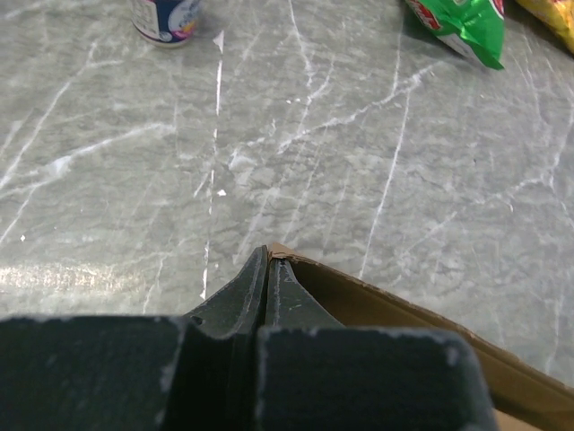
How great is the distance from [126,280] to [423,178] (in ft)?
0.983

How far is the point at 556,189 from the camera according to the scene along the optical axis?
0.436 m

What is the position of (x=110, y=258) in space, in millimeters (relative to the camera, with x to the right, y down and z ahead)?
(-126, 29, 252)

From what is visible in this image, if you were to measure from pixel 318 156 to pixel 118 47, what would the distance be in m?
0.204

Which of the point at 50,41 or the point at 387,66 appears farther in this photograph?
the point at 387,66

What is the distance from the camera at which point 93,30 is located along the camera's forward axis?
30.6cm

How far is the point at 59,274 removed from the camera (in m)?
0.239

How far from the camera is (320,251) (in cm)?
30.5

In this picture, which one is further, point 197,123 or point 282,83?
point 282,83

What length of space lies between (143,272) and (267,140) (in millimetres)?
158

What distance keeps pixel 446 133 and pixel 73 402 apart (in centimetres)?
44.1

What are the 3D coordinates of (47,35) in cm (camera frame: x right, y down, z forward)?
(-19.9, -15.2, 29.0)

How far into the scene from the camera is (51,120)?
270 mm

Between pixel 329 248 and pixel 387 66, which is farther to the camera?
pixel 387 66

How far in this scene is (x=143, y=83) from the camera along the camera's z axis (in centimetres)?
30.4

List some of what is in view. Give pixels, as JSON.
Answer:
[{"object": "box wall", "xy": [404, 314]}]

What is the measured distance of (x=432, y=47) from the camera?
0.448 m

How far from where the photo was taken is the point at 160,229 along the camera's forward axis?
26.9 centimetres
